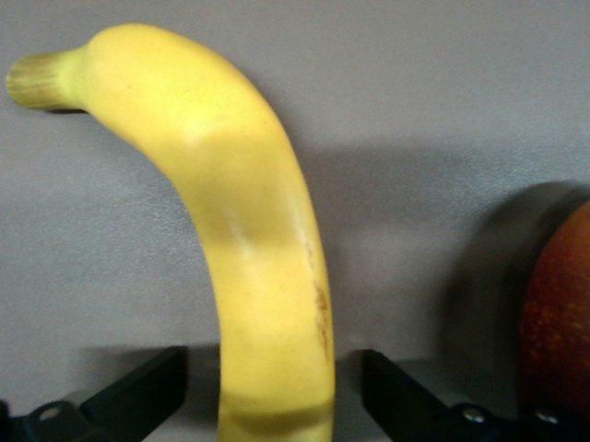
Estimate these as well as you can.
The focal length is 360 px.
Quick one: is the mango located at x=557, y=322 leftward of the tool tip? -> No.
At what distance from the camera does the banana located at x=263, y=259 appear (centimetres)? Digits only. -> 9
How far do you have to raise or lower the gripper, in its own frame, to point straight at the banana located at x=263, y=259 (centimetres)? -> 6 up
Looking at the wrist feed, should the fingers be moved up or down to point at the mango located at x=557, y=322? -> up
